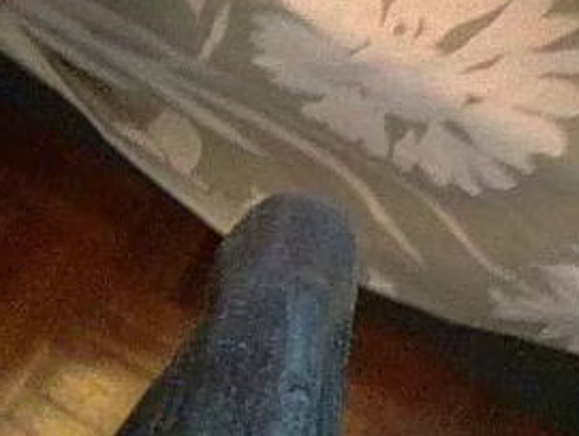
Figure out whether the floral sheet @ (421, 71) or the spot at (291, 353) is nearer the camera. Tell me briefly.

Should be the spot at (291, 353).

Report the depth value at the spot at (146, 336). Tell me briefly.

Somewhere near 680 millimeters.

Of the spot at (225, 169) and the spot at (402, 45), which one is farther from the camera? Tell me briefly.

The spot at (225, 169).

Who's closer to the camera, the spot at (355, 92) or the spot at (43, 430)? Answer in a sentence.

The spot at (355, 92) is nearer.

